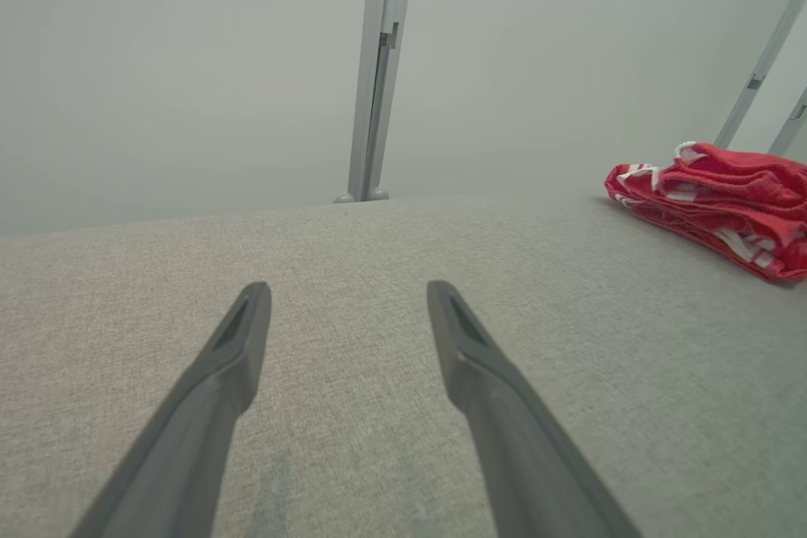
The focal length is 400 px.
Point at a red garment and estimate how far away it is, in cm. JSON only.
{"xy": [785, 220], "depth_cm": 26.9}
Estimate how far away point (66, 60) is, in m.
0.432
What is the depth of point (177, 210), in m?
0.572
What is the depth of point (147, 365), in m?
0.172
